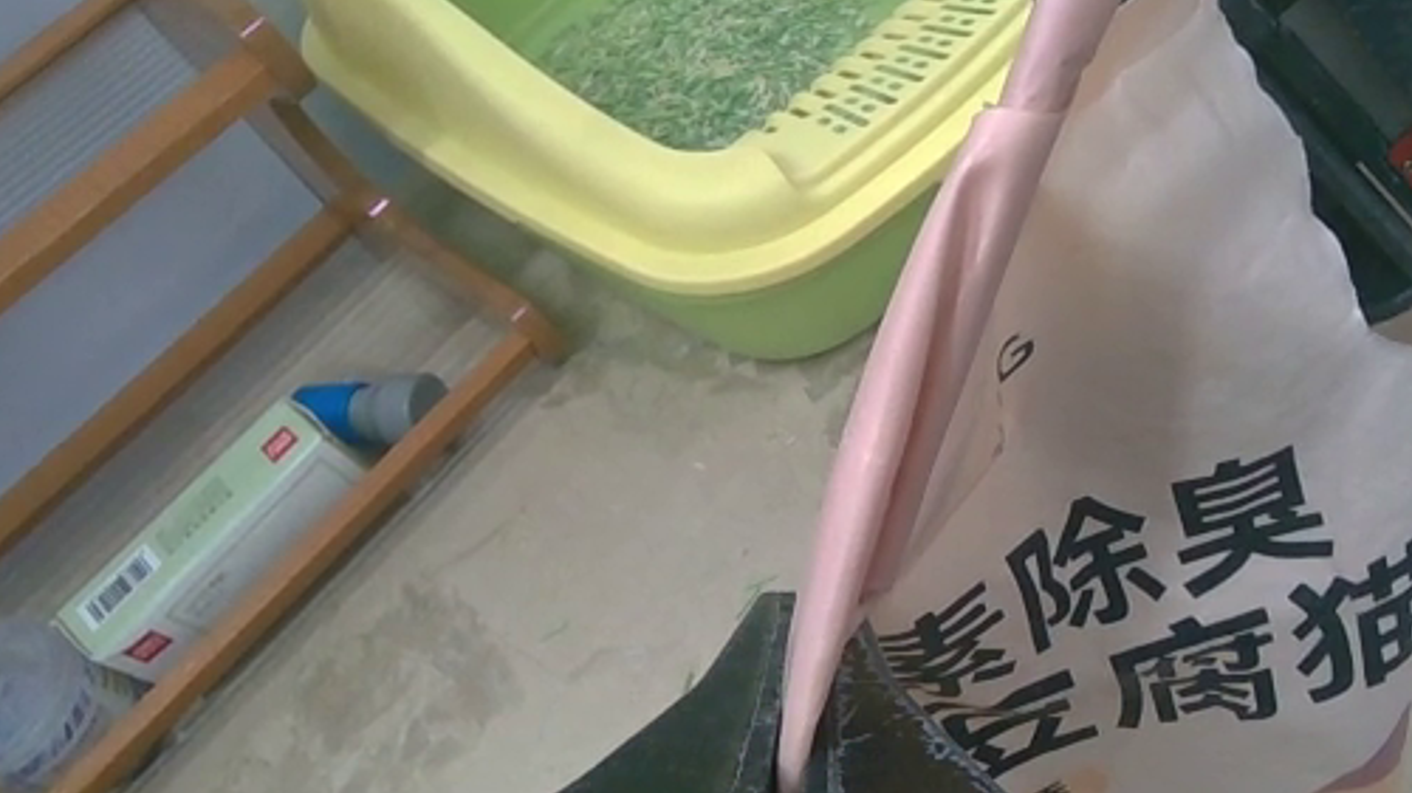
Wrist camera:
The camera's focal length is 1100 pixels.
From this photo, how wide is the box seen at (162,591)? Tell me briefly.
4.3 cm wide.
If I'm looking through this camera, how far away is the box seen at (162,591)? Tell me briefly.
40.2 cm, roughly.
